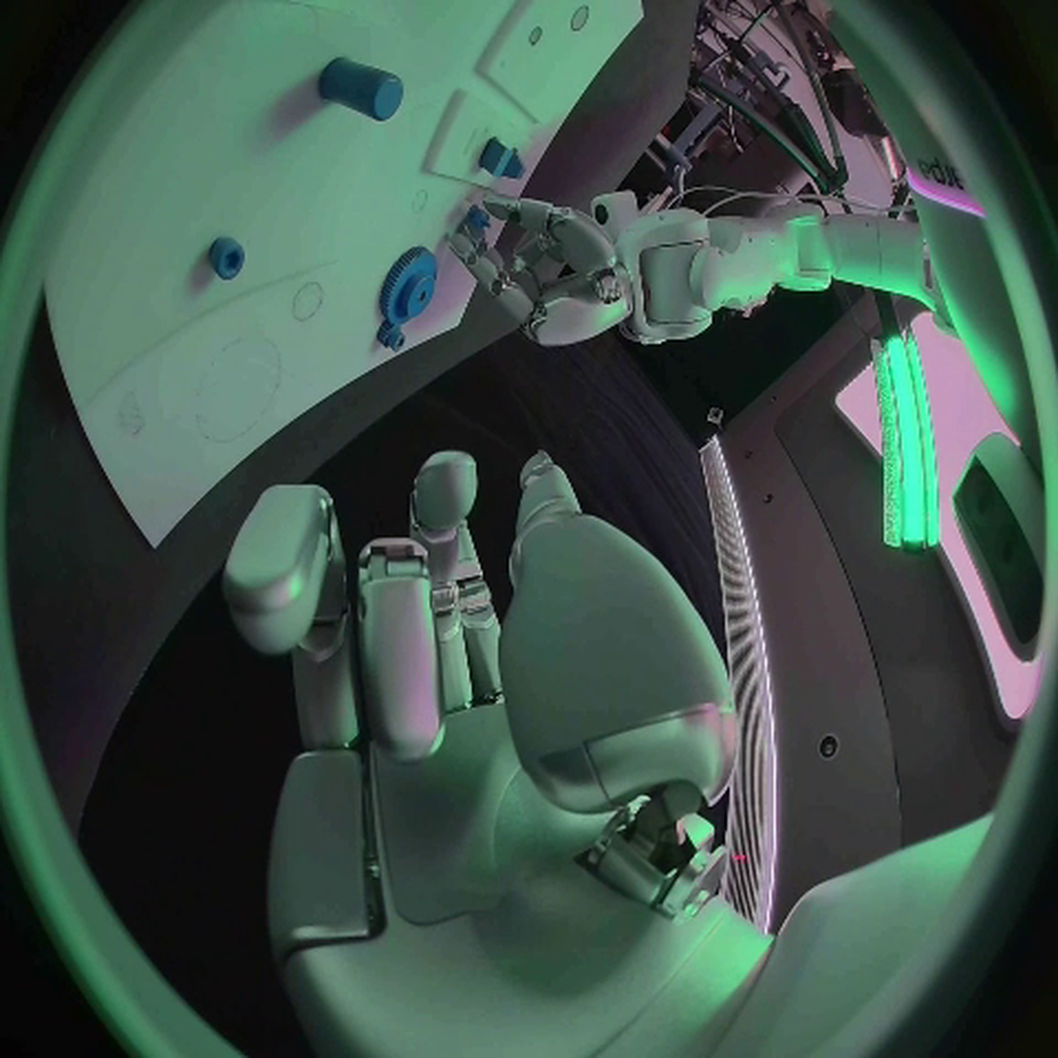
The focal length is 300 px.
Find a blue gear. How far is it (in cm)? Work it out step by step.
Pixel: (408, 285)
Edge pixels: (381, 342), (426, 251)
Apparent size = sqrt((426 - 381)^2 + (342 - 251)^2) = 102 px
Actual size ≈ 7.7 cm
Distance from the camera = focal length * actual size / apparent size = 300 * 7.7 / 102 = 22.6 cm
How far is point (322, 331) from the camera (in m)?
0.171
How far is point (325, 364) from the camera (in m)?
0.195
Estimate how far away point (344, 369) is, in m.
0.223
